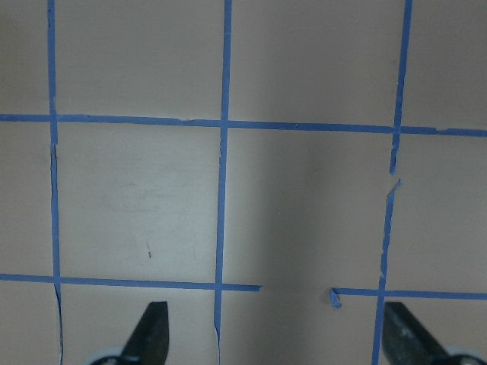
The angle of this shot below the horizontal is 83°.
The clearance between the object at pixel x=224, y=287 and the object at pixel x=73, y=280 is 11 millimetres.
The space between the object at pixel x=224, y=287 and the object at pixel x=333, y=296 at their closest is 100 millimetres.
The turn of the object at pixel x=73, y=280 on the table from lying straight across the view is 2°.
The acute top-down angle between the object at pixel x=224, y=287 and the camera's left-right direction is 0°.
